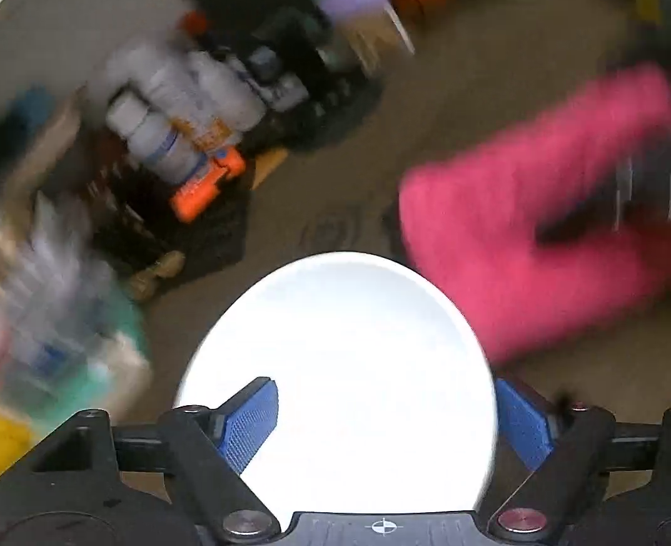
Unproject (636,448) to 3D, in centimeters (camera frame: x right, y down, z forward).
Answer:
(5.8, 3.5, 7.3)

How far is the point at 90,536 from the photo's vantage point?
0.053 m

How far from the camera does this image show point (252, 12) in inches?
11.01

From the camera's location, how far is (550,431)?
0.088 meters

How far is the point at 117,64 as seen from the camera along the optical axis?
1.040 ft

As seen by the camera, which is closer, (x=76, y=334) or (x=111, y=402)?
(x=111, y=402)

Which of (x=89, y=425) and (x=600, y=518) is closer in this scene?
(x=600, y=518)

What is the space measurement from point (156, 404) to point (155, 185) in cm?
16.4

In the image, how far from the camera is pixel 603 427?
0.080 m

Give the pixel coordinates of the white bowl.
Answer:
[345,382]

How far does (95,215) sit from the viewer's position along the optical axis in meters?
0.311

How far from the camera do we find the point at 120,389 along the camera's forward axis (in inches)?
9.45

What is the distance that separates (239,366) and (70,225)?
22.1 centimetres

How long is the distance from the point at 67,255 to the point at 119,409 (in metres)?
0.121

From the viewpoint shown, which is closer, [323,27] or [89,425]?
[89,425]

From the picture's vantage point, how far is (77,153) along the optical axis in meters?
0.298

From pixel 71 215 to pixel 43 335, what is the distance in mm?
86

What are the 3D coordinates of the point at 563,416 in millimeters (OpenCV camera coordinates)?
(49, 32, 90)
